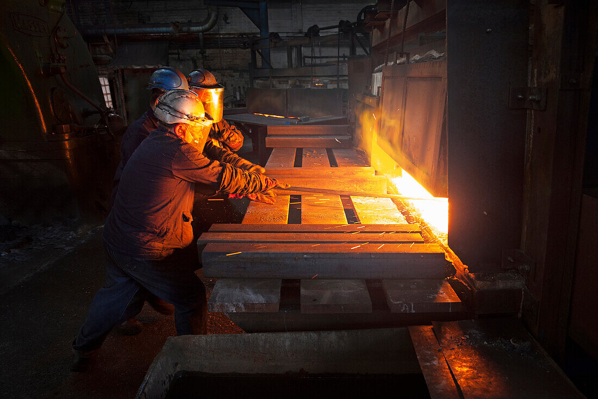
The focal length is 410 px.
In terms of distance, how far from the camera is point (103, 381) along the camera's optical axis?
262cm

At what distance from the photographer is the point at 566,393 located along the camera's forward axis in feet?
4.53

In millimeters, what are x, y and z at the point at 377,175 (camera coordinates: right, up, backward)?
(675, 212, -3512)

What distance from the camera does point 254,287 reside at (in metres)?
1.74

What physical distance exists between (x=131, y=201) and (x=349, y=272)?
1.32m

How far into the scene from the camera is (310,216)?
2.37 meters

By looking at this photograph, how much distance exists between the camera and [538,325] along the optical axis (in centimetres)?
165

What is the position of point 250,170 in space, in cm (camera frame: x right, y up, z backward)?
(-35, 20, -288)

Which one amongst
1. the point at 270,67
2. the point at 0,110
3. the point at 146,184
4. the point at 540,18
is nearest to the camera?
the point at 540,18

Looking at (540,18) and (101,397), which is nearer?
(540,18)

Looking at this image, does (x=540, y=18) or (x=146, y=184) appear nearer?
(x=540, y=18)

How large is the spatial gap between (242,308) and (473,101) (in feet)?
4.19

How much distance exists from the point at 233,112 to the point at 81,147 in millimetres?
5037

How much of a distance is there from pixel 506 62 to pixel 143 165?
6.05 ft

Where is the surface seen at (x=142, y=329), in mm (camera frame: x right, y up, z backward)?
(-1227, -1020, -3188)

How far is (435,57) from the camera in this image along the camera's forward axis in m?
2.54

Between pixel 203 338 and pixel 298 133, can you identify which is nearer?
pixel 203 338

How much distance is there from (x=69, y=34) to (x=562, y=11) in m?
5.64

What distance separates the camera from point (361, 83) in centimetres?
499

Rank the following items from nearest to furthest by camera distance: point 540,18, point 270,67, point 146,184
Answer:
point 540,18
point 146,184
point 270,67

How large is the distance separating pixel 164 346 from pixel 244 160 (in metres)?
1.64

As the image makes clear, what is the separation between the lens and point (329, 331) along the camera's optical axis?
1763mm

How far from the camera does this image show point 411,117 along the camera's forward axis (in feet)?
8.17
